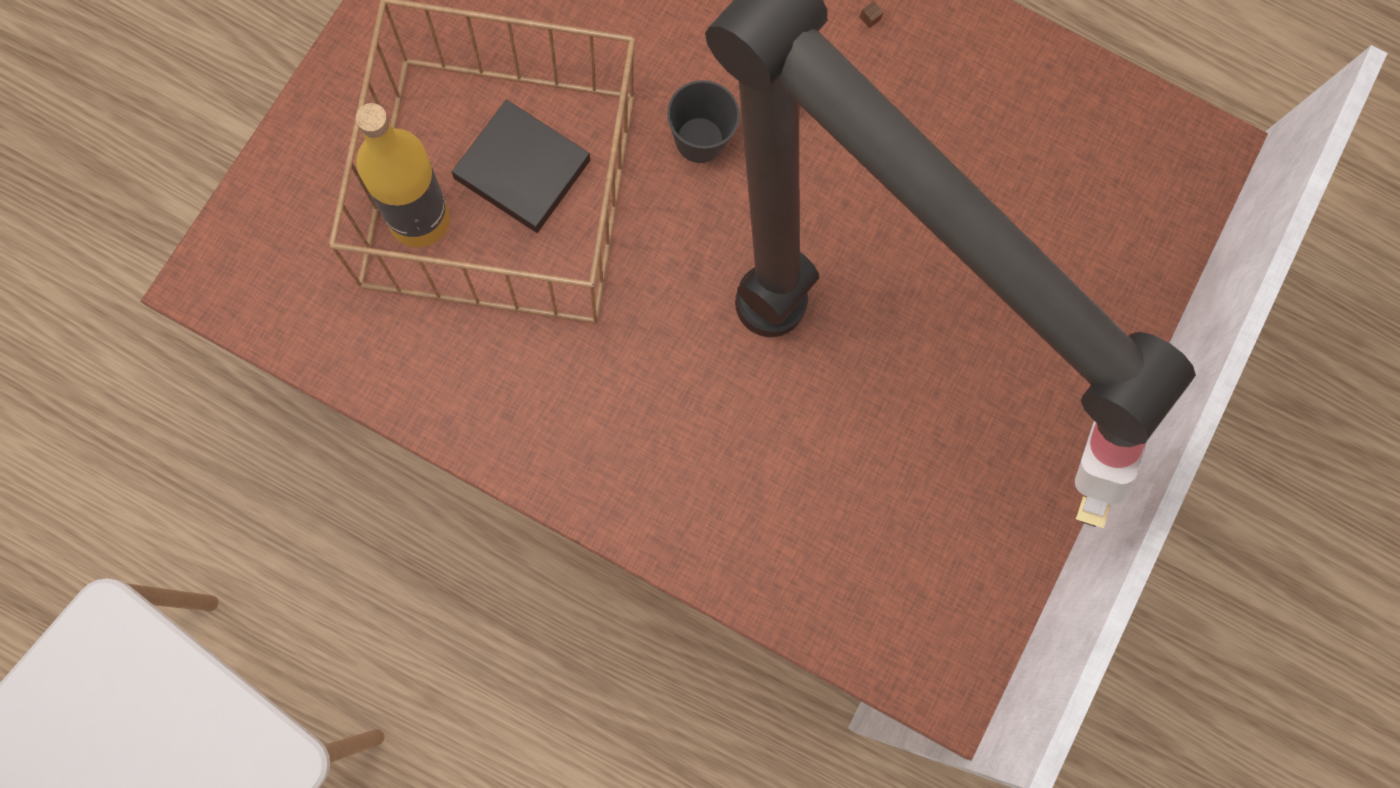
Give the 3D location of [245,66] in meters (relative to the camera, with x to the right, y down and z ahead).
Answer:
(-0.879, -0.633, 2.447)

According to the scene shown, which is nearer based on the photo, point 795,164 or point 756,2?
point 756,2

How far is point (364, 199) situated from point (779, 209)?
1.943 feet

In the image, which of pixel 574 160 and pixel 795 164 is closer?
pixel 795 164

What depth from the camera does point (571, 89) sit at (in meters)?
1.603

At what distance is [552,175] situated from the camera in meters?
1.555

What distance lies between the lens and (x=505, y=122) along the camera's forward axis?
5.136 feet

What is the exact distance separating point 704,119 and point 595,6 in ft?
0.684

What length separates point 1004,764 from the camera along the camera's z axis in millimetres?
1353

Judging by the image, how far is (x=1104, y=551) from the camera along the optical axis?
55.26 inches

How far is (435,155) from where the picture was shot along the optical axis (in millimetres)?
1580

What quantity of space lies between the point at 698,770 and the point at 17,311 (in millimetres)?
1497

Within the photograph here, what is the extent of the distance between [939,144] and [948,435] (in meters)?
0.378

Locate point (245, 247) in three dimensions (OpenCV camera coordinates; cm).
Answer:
(-55.4, -17.9, 154.2)

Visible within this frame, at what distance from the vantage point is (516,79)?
1599mm

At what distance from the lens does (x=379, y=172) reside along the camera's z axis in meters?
1.347

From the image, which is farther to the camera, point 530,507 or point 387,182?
point 530,507
